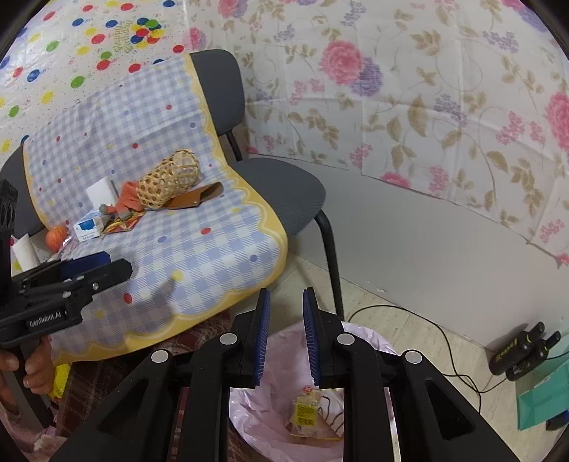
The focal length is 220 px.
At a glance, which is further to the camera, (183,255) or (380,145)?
(380,145)

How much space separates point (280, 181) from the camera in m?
0.384

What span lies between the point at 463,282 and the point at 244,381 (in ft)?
1.983

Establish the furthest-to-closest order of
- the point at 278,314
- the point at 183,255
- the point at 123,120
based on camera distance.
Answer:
the point at 278,314 > the point at 123,120 > the point at 183,255

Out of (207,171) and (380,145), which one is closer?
(380,145)

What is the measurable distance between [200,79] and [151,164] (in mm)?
254

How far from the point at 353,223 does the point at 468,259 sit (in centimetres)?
33.6

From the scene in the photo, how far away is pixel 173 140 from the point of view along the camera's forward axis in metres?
0.487

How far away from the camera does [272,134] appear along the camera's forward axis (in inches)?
25.24

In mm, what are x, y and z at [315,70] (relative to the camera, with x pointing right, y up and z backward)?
(72, 381, -429)

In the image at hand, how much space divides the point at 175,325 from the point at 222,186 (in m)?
0.250

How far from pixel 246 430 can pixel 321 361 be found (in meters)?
0.300

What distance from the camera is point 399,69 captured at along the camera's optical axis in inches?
12.13

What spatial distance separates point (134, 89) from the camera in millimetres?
396

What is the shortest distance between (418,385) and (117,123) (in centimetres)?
66.4

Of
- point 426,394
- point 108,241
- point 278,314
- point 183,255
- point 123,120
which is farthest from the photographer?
point 278,314

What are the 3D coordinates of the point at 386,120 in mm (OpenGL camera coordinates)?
(213, 233, -394)

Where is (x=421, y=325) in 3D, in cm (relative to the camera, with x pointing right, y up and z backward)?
(43.6, -29.7, -57.2)

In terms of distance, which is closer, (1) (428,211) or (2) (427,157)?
(2) (427,157)

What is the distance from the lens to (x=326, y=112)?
48.2 cm

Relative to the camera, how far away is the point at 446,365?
443mm

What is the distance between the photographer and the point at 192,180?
0.440 m

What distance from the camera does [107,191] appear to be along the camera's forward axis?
0.414 m
